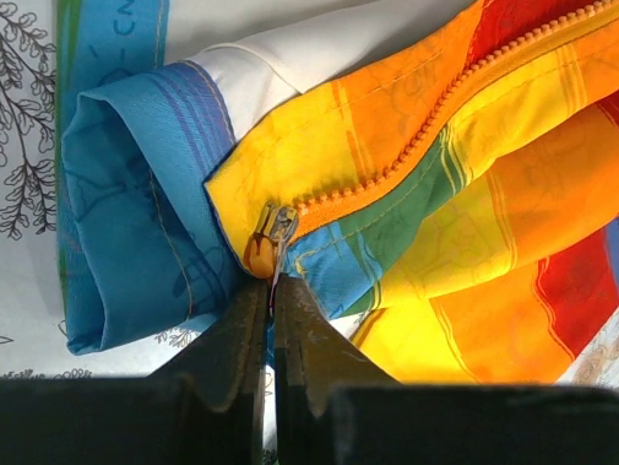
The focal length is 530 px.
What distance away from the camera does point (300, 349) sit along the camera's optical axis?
3.56 inches

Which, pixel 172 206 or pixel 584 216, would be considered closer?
pixel 172 206

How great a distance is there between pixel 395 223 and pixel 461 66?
54mm

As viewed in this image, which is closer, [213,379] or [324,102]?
[213,379]

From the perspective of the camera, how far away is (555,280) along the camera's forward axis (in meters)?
0.275

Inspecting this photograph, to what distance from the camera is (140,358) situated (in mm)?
149

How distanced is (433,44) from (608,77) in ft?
0.260

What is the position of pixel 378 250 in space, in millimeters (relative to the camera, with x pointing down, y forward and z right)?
(6, 164, 21)

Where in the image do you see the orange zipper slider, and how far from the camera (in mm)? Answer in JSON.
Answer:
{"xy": [269, 239], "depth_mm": 135}

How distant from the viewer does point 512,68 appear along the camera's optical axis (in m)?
0.175

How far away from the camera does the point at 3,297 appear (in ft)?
0.393

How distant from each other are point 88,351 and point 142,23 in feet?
0.264

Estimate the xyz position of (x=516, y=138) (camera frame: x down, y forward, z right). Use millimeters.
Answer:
(-32, 183, 71)

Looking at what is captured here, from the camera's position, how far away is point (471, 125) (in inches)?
6.89

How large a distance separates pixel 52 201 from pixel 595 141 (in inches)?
7.57

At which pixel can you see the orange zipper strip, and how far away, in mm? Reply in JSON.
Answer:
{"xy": [499, 59], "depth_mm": 172}

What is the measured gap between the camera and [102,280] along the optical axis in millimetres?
116

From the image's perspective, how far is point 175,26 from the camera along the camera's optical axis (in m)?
0.118

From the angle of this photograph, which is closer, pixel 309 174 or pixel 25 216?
pixel 25 216
